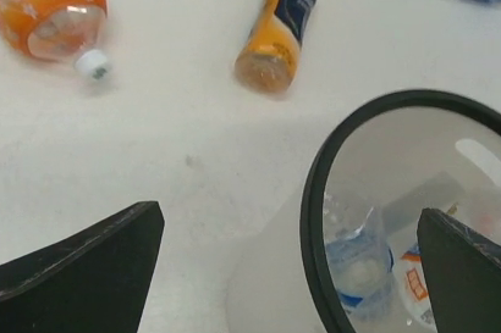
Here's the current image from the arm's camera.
Which side should the gripper move toward to decrease its distance from the round white bin seen at (419, 146)?
Answer:
Right.
moving the gripper 0.31 m forward: do the fingertips end up short of the round white bin seen at (419, 146)? Write 1 for yes and 0 for no.
Answer:
0
